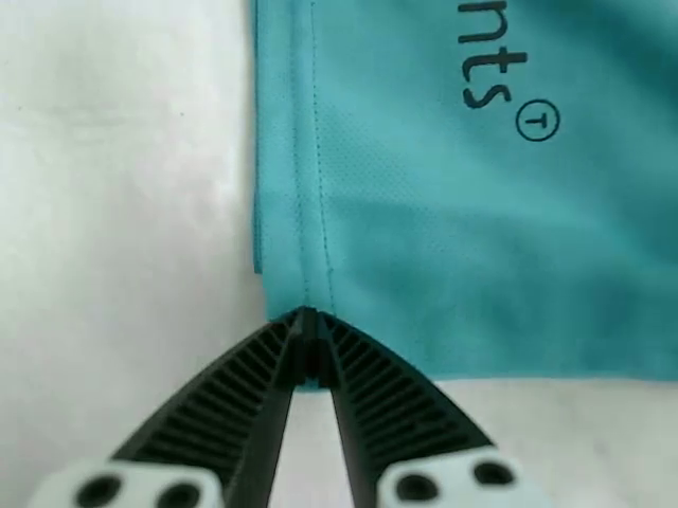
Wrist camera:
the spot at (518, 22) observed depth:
13.2 cm
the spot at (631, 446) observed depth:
12.8 cm
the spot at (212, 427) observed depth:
8.6 cm
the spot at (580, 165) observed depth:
13.1 cm
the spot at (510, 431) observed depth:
13.2 cm
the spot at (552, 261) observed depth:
13.1 cm
